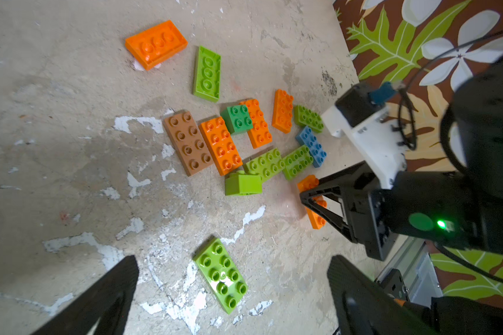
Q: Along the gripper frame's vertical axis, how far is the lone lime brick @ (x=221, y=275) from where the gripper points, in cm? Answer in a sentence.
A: In the gripper's own frame, the vertical correction needed to align with the lone lime brick @ (x=221, y=275) is 10.7 centimetres down.
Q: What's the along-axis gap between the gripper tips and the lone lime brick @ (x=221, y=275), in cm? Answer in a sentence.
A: Along where the gripper points, the separation between its tips and the lone lime brick @ (x=221, y=275) is 6.7 centimetres.
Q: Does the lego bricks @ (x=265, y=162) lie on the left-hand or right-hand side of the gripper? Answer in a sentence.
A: With the gripper as reference, the lego bricks @ (x=265, y=162) sits to the right.
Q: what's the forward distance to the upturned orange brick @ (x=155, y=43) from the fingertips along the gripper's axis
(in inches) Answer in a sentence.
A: The axial distance from the jaws to the upturned orange brick @ (x=155, y=43) is 7.4 inches.
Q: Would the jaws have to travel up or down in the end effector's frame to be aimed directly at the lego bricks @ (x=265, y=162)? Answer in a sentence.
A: To aim directly at the lego bricks @ (x=265, y=162), the end effector must shift, in its own frame, down.
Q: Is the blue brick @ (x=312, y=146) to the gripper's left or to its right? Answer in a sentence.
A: To center on the blue brick @ (x=312, y=146), the arm must translate right.
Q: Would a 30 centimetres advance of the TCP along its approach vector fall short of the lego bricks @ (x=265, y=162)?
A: No.
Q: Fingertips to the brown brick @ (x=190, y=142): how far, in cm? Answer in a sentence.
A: The brown brick @ (x=190, y=142) lies roughly 14.8 centimetres from the fingertips.
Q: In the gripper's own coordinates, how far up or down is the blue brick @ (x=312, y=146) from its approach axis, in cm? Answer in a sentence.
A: In the tool frame, the vertical correction needed to align with the blue brick @ (x=312, y=146) is 5.2 centimetres down.
